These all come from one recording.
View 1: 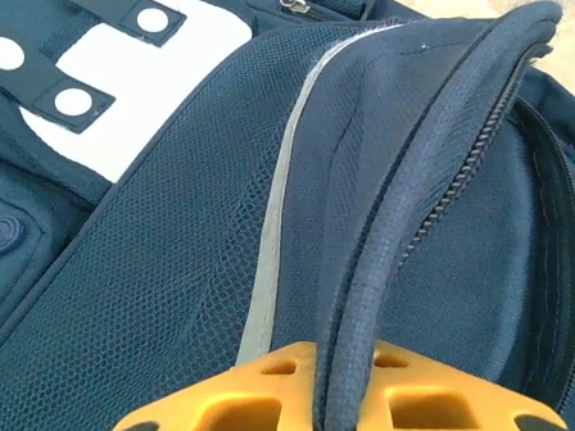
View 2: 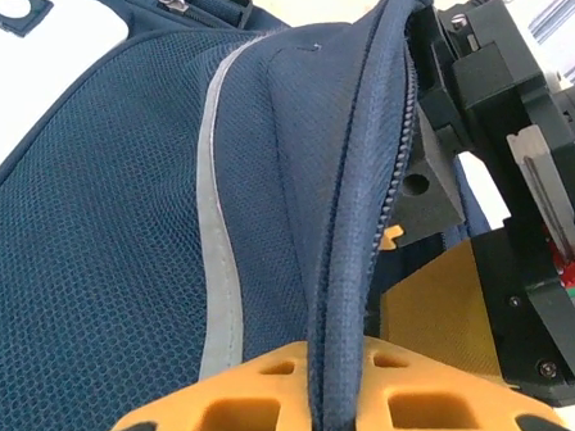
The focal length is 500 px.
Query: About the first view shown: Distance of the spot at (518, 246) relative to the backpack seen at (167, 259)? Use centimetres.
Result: Close to 13 cm.
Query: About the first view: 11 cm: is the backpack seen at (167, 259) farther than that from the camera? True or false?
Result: True
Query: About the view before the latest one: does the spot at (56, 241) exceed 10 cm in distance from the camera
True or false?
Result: True
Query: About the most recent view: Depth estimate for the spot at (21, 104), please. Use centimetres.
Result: Its depth is about 20 cm.
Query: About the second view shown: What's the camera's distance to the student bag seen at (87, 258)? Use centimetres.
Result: I'd estimate 16 cm.
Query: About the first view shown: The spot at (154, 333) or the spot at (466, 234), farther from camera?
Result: The spot at (466, 234) is further.
